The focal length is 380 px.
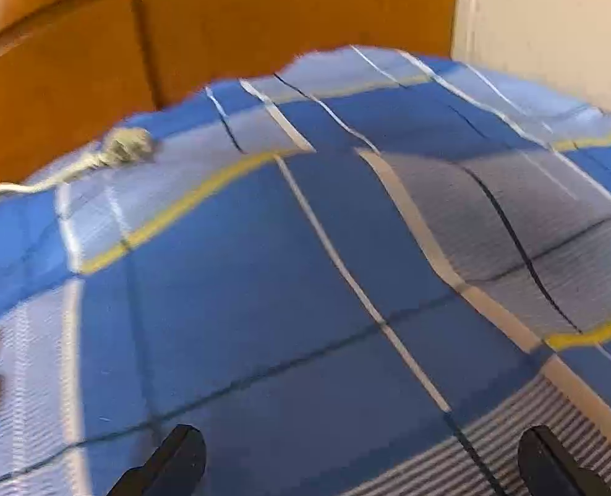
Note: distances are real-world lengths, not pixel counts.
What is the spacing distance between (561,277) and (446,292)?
0.187 ft

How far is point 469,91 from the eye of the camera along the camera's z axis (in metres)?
0.329

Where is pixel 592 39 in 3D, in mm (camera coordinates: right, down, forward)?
(289, -247, 279)

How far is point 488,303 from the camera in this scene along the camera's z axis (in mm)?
143

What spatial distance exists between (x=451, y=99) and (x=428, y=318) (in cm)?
25.8

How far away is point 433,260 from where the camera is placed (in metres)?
0.167

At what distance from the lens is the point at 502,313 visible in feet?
0.446

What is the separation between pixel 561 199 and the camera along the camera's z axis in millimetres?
158

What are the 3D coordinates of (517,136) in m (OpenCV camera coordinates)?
(0.166, -0.098, 0.266)

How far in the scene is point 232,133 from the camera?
11.76 inches

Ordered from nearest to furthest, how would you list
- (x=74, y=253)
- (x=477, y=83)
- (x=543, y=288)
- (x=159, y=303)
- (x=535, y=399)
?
1. (x=535, y=399)
2. (x=543, y=288)
3. (x=159, y=303)
4. (x=74, y=253)
5. (x=477, y=83)

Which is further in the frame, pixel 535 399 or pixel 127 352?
pixel 127 352

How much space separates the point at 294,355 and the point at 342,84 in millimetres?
306

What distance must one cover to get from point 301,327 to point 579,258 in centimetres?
13.2

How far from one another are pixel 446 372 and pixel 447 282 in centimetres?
4.7

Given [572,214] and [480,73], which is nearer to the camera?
[572,214]

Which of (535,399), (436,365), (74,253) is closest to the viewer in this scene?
(535,399)

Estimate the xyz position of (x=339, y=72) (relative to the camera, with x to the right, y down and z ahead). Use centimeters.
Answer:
(3.0, -19.4, 38.6)

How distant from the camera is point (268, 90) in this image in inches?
14.45

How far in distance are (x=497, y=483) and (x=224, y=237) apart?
0.520 feet

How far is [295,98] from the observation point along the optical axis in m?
0.339

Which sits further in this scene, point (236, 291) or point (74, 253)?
point (74, 253)

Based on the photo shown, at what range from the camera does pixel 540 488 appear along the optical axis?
7.1cm
